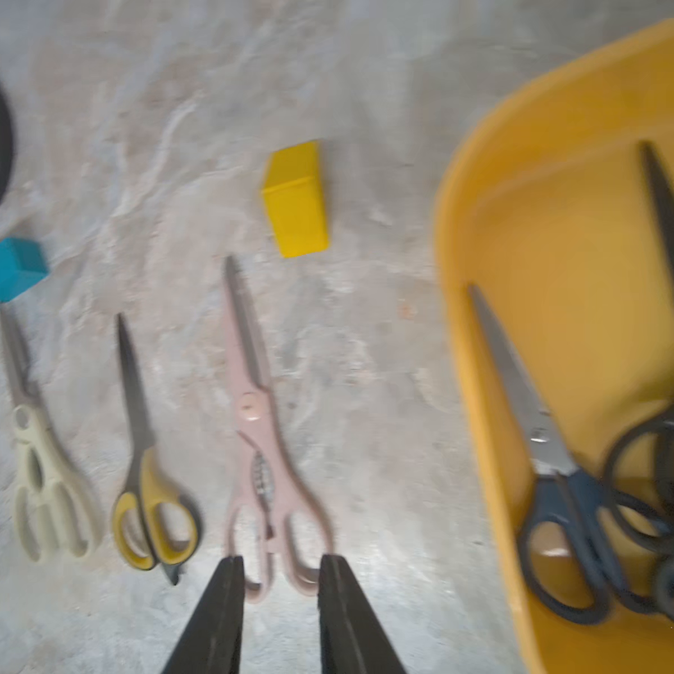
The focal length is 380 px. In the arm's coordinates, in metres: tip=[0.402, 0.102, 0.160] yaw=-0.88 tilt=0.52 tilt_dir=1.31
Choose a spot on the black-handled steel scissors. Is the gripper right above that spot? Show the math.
Black-handled steel scissors: at (568, 501)
Where the gripper would land: (360, 427)
Error right in the image ≈ 0.105 m
Error up in the image ≈ -0.024 m
Image right, in the arm's axes = (cos(yaw), sin(yaw)) = (cos(-0.88), sin(-0.88)) = (0.637, -0.771)
Image up, in the arm's axes = (-sin(yaw), cos(yaw)) = (0.771, 0.637)
Move = error right × image right + error up × image up = 0.105 × (0.637, -0.771) + (-0.024) × (0.771, 0.637) = (0.048, -0.096) m
Target = tip + move = (0.402, 0.102) + (0.048, -0.096) = (0.450, 0.006) m
Length of the move = √(0.048² + (-0.096)²) = 0.107 m
Lined up (within 0.02 m)? 0.107 ≥ 0.02, so no
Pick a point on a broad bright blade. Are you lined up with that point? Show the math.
Broad bright blade: at (550, 457)
Where the gripper would land: (360, 427)
Error right in the image ≈ 0.096 m
Error up in the image ≈ -0.004 m
Image right, in the arm's axes = (cos(yaw), sin(yaw)) = (cos(-0.88), sin(-0.88)) = (0.637, -0.771)
Image up, in the arm's axes = (-sin(yaw), cos(yaw)) = (0.771, 0.637)
Move = error right × image right + error up × image up = 0.096 × (0.637, -0.771) + (-0.004) × (0.771, 0.637) = (0.058, -0.077) m
Target = tip + move = (0.402, 0.102) + (0.058, -0.077) = (0.460, 0.025) m
Length of the move = √(0.058² + (-0.077)²) = 0.096 m
Lined up (within 0.02 m)? 0.096 ≥ 0.02, so no
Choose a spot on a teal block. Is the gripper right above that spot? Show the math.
Teal block: at (7, 270)
Where the gripper would land: (360, 427)
Error right in the image ≈ -0.251 m
Error up in the image ≈ 0.095 m
Image right, in the arm's axes = (cos(yaw), sin(yaw)) = (cos(-0.88), sin(-0.88)) = (0.637, -0.771)
Image up, in the arm's axes = (-sin(yaw), cos(yaw)) = (0.771, 0.637)
Move = error right × image right + error up × image up = -0.251 × (0.637, -0.771) + 0.095 × (0.771, 0.637) = (-0.087, 0.254) m
Target = tip + move = (0.402, 0.102) + (-0.087, 0.254) = (0.315, 0.356) m
Length of the move = √((-0.087)² + 0.254²) = 0.268 m
Lined up (within 0.02 m)? 0.268 ≥ 0.02, so no
